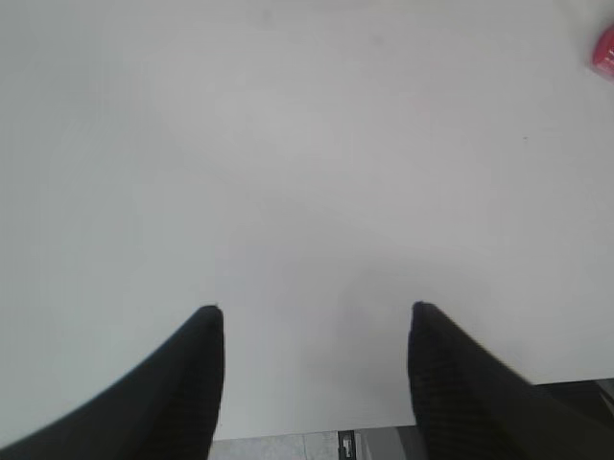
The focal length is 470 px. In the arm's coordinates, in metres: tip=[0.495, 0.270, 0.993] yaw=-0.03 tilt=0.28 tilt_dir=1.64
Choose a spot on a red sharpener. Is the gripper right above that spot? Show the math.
Red sharpener: at (604, 49)
Going straight down, the gripper lands at: (321, 230)
Gap right in the picture ≈ 0.189 m
Gap up in the picture ≈ 0.127 m
Picture right, in the arm's axes = (cos(yaw), sin(yaw)) = (cos(-0.03), sin(-0.03)) = (1.000, -0.030)
Picture up, in the arm's axes = (-sin(yaw), cos(yaw)) = (0.030, 1.000)
Move = gap right × picture right + gap up × picture up = 0.189 × (1.000, -0.030) + 0.127 × (0.030, 1.000) = (0.193, 0.121) m
New position = tip + move = (0.495, 0.270) + (0.193, 0.121) = (0.688, 0.391) m
Length of the move = √(0.193² + 0.121²) = 0.228 m
Lined up (within 0.02 m)? 0.228 ≥ 0.02, so no
